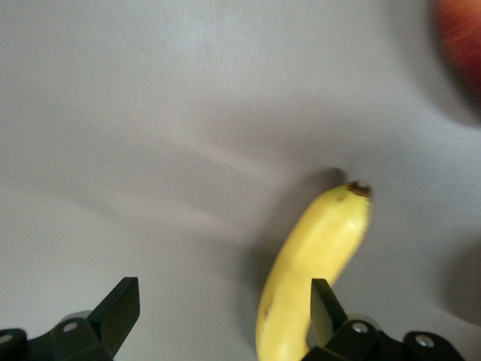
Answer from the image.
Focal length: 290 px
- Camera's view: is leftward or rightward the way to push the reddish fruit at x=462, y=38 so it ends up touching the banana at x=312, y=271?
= leftward
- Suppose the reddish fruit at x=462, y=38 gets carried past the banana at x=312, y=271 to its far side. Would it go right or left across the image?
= left
